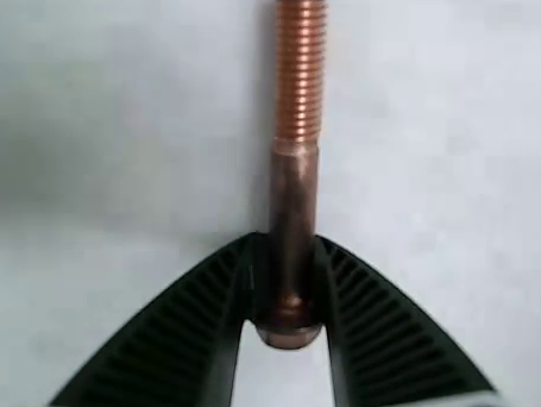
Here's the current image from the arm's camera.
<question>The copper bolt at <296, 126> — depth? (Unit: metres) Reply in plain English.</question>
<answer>The distance between the lens and the copper bolt at <296, 126> is 0.115 metres.</answer>
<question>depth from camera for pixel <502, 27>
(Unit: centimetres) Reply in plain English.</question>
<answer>Looking through the camera, pixel <502, 27> is about 10.5 centimetres away.</answer>
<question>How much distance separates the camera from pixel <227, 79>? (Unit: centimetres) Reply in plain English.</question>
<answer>From the lens, pixel <227, 79> is about 11.6 centimetres away.</answer>
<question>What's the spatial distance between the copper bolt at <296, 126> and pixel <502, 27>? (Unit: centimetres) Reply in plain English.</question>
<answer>Straight-line distance, the copper bolt at <296, 126> to pixel <502, 27>: 4.7 centimetres.</answer>
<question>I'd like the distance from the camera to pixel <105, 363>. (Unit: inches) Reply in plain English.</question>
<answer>From the lens, pixel <105, 363> is about 3.7 inches away.</answer>
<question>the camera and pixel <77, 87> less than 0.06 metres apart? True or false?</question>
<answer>false</answer>
